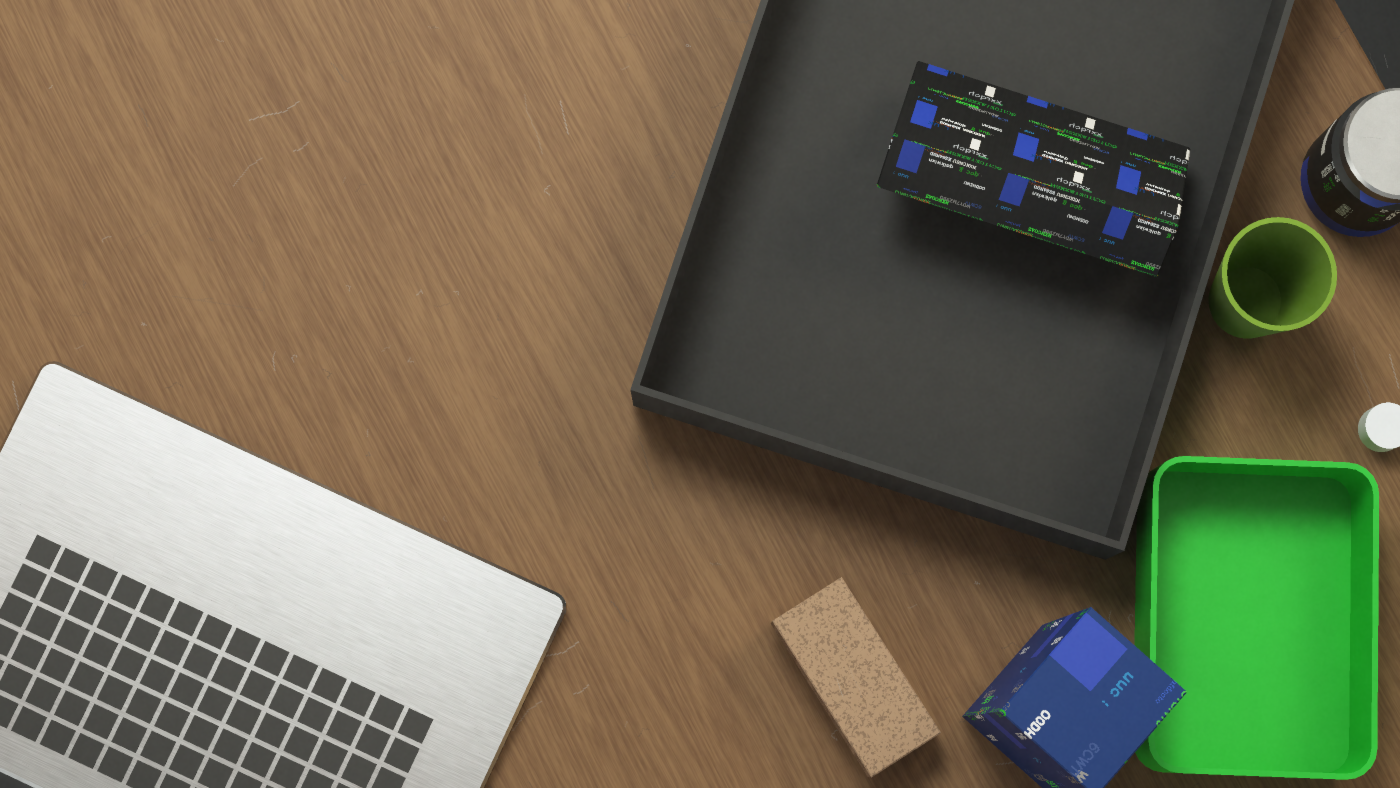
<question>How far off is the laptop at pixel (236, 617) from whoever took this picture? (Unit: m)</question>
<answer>~1.65 meters.</answer>
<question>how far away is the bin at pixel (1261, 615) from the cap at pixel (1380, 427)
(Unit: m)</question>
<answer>~0.13 meters.</answer>
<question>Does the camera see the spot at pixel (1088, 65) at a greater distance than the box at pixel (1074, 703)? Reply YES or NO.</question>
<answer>YES.</answer>
